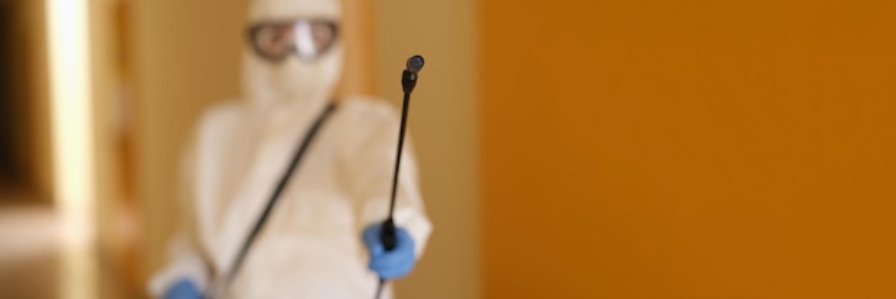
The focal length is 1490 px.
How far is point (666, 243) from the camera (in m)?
2.067
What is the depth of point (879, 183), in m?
1.938
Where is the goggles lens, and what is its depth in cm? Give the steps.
Pixel: (292, 39)
Edges: (249, 42), (335, 36)
Apparent size = sqrt((335 - 249)^2 + (42 - 36)^2) = 86 px
Actual size ≈ 17.0 cm
Distance = focal length * actual size / apparent size = 1490 * 17.0 / 86 = 294.5 cm
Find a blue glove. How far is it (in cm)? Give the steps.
Pixel: (391, 258)
Edges: (365, 229), (410, 272)
Apparent size = sqrt((410 - 365)^2 + (272 - 229)^2) = 62 px
Actual size ≈ 9.9 cm
Distance = focal length * actual size / apparent size = 1490 * 9.9 / 62 = 237.9 cm
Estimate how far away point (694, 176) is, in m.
2.032
